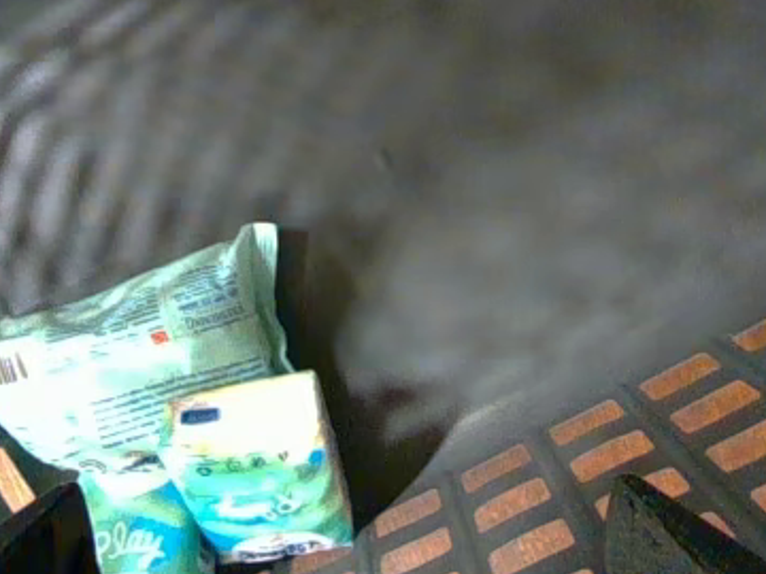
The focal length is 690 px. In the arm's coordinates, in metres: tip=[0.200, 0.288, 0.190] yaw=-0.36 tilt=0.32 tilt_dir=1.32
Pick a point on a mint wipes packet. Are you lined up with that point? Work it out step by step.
Mint wipes packet: at (88, 362)
Going straight down, the gripper lands at: (367, 303)
Gap right in the picture ≈ -0.095 m
Gap up in the picture ≈ -0.015 m
Picture right, in the arm's axes = (cos(yaw), sin(yaw)) = (cos(-0.36), sin(-0.36)) = (0.936, -0.352)
Picture up, in the arm's axes = (-sin(yaw), cos(yaw)) = (0.352, 0.936)
Move = gap right × picture right + gap up × picture up = -0.095 × (0.936, -0.352) + (-0.015) × (0.352, 0.936) = (-0.094, 0.019) m
Goal = tip + move = (0.200, 0.288) + (-0.094, 0.019) = (0.106, 0.307) m
Distance to move = √((-0.094)² + 0.019²) = 0.096 m
Lined up (within 0.02 m)? 0.096 ≥ 0.02, so no
